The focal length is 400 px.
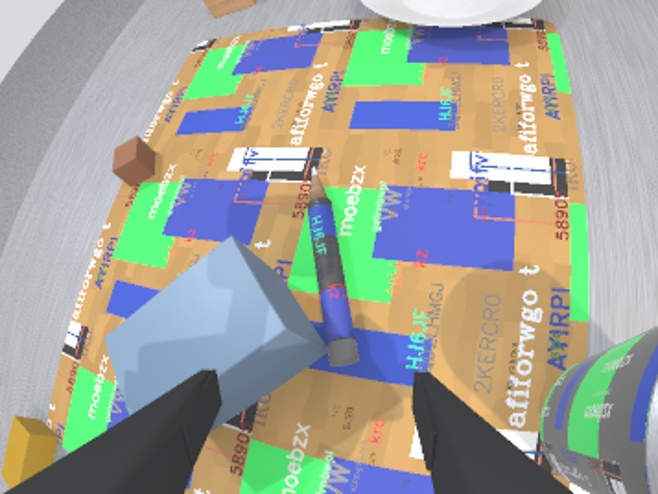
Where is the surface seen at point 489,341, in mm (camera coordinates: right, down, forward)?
(79, 48, 185)

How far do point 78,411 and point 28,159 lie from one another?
2.54 metres

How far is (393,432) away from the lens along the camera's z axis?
18.1 cm

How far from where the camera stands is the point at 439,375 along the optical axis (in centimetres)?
18.6

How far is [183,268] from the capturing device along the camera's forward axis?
25.7 cm

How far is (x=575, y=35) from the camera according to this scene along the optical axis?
0.797ft

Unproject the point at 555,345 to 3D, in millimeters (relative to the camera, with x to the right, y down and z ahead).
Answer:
(112, 50, 173)

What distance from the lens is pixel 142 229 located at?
284 millimetres

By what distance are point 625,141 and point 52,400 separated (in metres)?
0.45

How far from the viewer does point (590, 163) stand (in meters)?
0.20

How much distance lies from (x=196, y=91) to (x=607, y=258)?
347 mm

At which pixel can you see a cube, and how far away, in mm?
(133, 161), 283 mm

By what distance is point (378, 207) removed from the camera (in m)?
0.23

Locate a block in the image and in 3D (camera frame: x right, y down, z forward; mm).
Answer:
(216,332), at (-48, 36, 162)

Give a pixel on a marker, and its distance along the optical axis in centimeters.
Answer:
[330, 277], 20.8 centimeters

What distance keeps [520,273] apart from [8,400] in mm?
423

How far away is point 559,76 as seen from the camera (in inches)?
9.10
